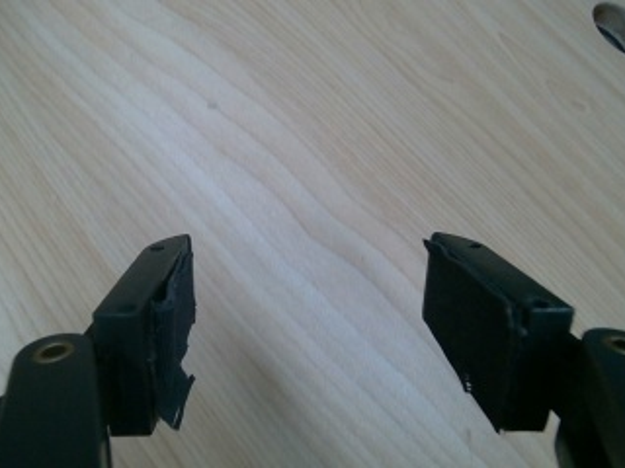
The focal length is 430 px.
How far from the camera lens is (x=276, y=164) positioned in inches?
7.13

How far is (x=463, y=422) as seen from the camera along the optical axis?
165 mm

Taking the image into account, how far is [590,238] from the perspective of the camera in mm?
222

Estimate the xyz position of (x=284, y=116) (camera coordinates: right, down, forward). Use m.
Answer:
(-0.013, -0.054, 0.192)

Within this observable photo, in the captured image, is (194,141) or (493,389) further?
(194,141)

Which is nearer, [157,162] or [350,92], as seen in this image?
[157,162]

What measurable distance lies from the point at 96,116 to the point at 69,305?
3.02 inches

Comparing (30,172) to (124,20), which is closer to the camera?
(30,172)

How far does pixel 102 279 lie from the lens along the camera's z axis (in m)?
0.141

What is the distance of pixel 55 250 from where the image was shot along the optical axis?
0.140 m

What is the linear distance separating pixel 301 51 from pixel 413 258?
0.376 feet

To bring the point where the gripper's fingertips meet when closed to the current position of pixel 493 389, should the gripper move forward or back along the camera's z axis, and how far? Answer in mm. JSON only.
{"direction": "back", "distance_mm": 34}

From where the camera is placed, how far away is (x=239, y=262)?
160 millimetres

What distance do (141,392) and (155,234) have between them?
3.70 inches

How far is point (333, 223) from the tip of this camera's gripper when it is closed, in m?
0.068

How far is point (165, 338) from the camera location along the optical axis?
0.074 m

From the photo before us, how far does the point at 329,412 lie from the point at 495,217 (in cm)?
12.1

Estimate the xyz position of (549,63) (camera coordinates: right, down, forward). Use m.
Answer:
(0.143, -0.104, 0.270)

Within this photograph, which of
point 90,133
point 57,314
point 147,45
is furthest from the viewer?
point 147,45

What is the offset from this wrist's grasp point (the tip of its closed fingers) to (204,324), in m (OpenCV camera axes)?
(-0.037, 0.026, 0.034)

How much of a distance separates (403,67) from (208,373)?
181mm

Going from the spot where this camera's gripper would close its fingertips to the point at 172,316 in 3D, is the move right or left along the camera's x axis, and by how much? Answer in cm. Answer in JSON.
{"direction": "left", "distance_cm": 2.4}

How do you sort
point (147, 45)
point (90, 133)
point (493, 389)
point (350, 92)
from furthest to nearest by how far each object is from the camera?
point (350, 92) → point (147, 45) → point (90, 133) → point (493, 389)

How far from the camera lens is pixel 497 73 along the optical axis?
251mm

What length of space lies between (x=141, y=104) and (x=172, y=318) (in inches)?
4.97

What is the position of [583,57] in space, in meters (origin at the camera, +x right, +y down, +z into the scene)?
(0.170, -0.112, 0.283)

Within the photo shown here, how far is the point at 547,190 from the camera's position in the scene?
22.7 centimetres
